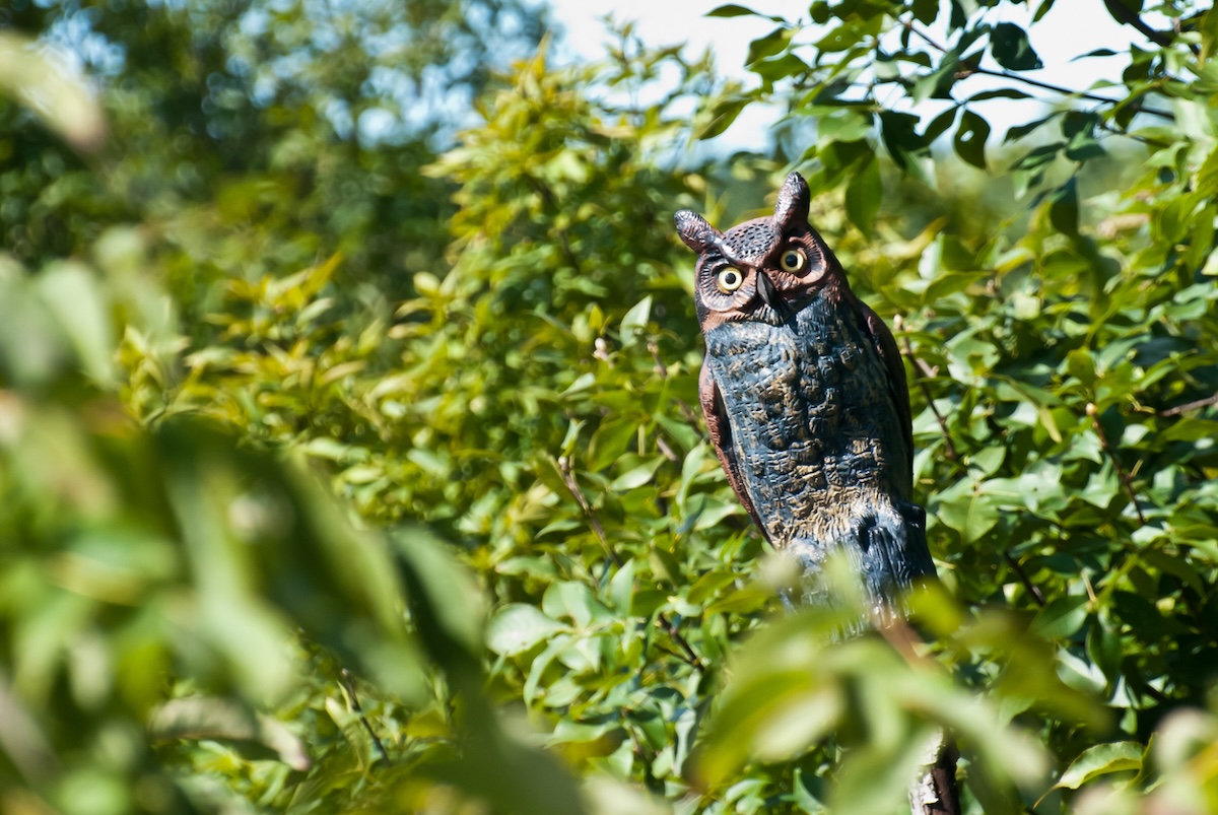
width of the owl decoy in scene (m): 0.17
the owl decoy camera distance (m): 1.46
